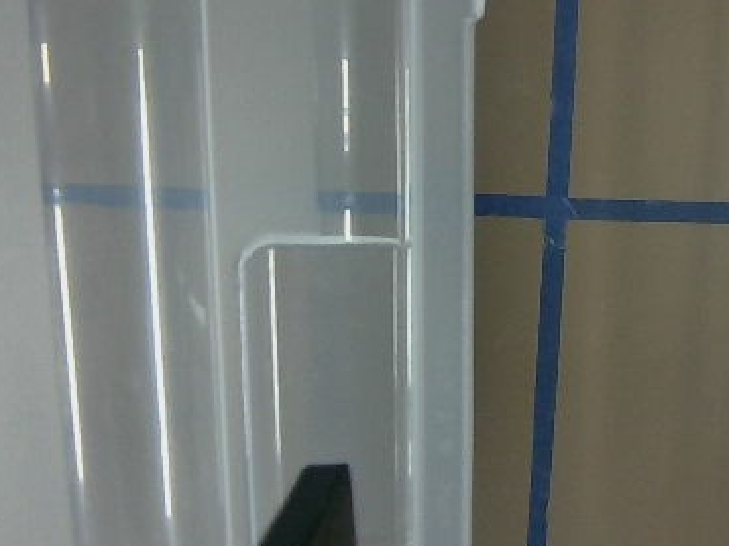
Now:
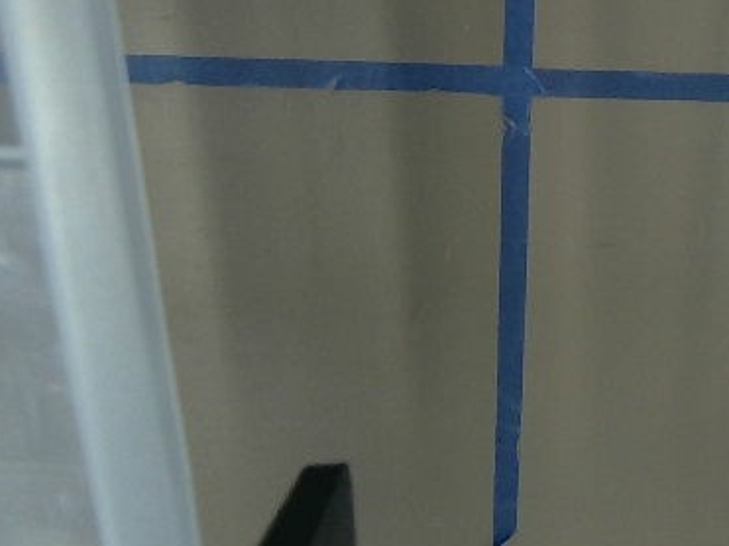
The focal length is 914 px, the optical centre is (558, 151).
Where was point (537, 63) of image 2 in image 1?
[571, 194]
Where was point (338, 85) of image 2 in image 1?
hidden
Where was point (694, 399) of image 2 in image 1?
[690, 464]
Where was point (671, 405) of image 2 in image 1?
[671, 470]
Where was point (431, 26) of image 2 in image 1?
[493, 167]
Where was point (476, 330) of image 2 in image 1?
[517, 409]
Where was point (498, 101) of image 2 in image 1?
[541, 223]
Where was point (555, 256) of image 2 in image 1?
[581, 346]
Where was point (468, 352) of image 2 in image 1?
[510, 428]
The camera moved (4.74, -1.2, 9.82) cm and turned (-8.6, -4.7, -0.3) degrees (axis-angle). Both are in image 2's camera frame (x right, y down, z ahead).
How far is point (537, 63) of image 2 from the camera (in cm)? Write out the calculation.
In image 1: (571, 194)
Lens distortion: small
Corrected for the turn = (571, 194) rotated by (8.6, 4.7, 0.3) degrees = (647, 57)
Shift in x = 647 − 537 = 110 px
Pixels from centre = 647 − 558 = 89 px
Depth = (focal length × move right − pixels from centre × move ahead) ÷ shift = (914 × 4.74 − 89 × 9.82) ÷ 110 = (4332.36 − 873.98) ÷ 110 = 3458.38 ÷ 110 = 31.4 cm
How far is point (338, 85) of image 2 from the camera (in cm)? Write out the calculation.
In image 1: hidden, so can't triangulate
Depth ≈ 31.5 cm
